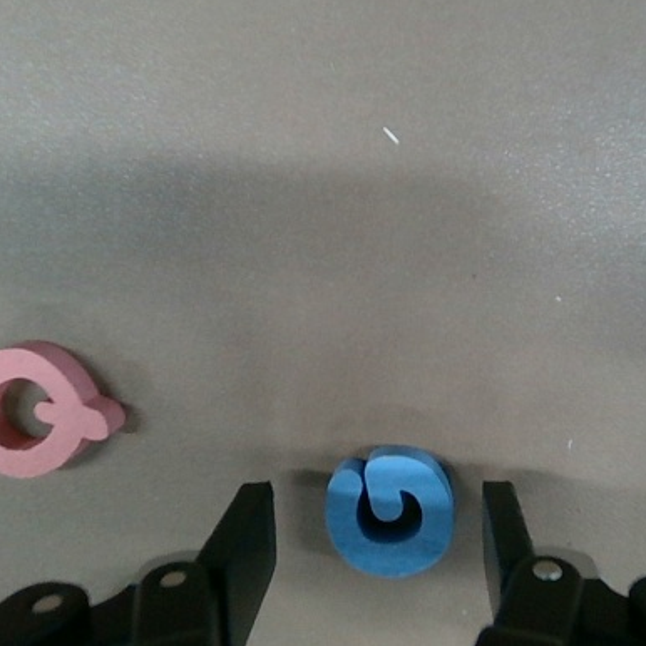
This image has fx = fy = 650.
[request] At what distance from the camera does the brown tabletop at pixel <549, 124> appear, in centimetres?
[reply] The camera is separated from the brown tabletop at pixel <549, 124> by 15.1 cm.
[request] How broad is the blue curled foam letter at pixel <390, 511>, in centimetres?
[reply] The physical width of the blue curled foam letter at pixel <390, 511> comes out to 3.1 cm.
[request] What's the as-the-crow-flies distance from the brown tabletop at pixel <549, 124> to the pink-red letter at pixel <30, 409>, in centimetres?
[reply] distance from the brown tabletop at pixel <549, 124> to the pink-red letter at pixel <30, 409> is roughly 14.8 cm
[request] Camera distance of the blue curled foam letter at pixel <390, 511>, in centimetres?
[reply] Measured from the camera, the blue curled foam letter at pixel <390, 511> is 15.6 cm away.
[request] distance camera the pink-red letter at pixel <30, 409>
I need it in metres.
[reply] The pink-red letter at pixel <30, 409> is at a depth of 0.165 m.
